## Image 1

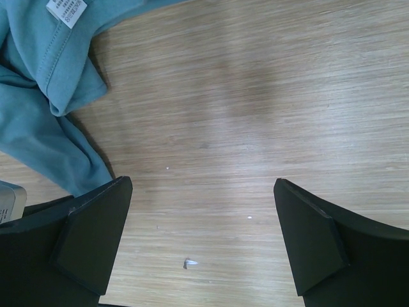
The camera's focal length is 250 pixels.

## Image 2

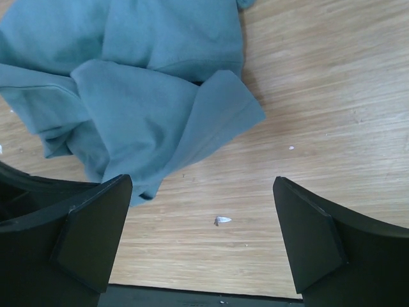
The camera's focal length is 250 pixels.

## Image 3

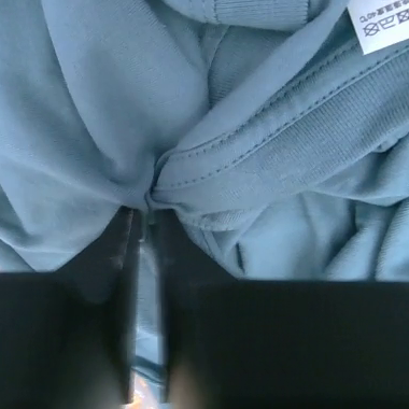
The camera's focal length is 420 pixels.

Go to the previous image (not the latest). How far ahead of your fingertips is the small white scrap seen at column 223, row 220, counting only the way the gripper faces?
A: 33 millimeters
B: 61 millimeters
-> A
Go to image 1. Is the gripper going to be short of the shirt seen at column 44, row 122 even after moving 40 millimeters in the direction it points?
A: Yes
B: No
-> A
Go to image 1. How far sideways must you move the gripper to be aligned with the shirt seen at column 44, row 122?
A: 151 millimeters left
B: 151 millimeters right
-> A
